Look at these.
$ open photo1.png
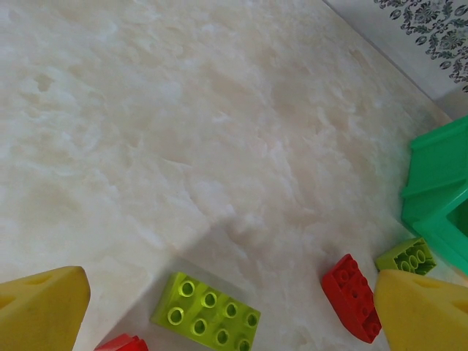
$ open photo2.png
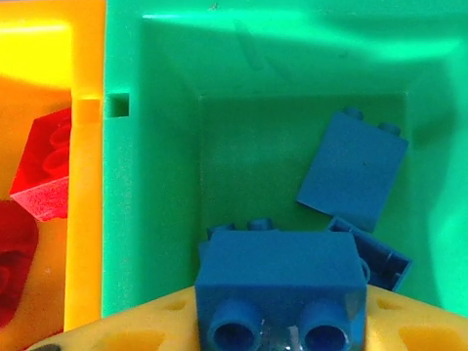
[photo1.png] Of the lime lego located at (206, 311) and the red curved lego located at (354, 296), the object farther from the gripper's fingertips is the red curved lego.
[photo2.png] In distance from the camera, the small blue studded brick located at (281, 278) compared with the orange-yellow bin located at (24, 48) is closer.
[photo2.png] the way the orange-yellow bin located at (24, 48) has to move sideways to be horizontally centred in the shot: right.
